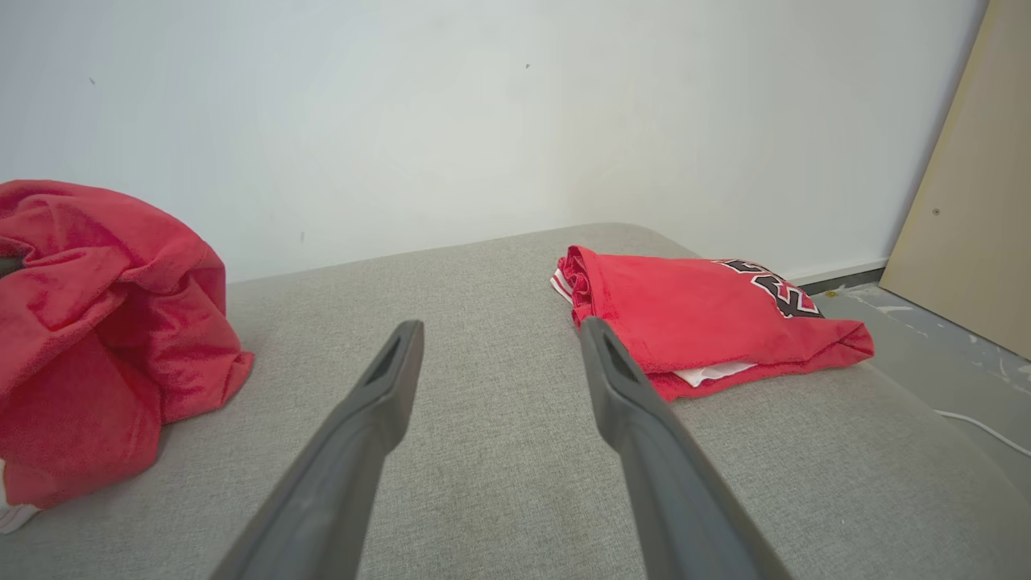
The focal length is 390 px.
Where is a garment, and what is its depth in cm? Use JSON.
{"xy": [97, 322], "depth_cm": 19.9}
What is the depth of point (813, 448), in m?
0.222
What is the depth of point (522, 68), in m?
0.564
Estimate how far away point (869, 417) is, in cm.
23.8
